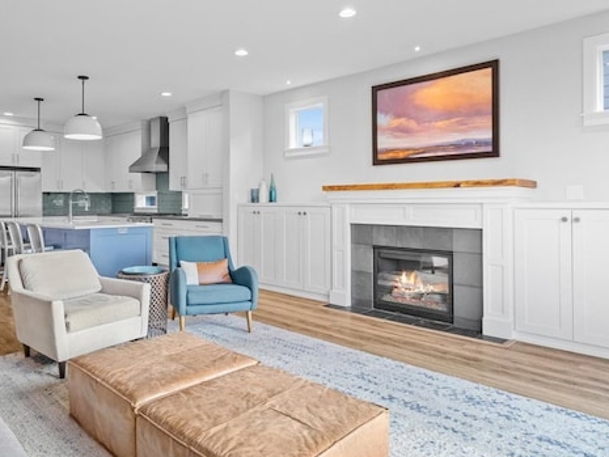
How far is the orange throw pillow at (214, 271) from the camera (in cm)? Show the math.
Opposite edges: (197, 274), (229, 270)
Actual span ≈ 30.0 cm
Apparent span = √((229 - 197)² + (274 - 270)²) = 32 px
Focal length ≈ 450 px
Depth = focal length · actual span / apparent span = 450 · 30.0 / 32 = 421.9 cm
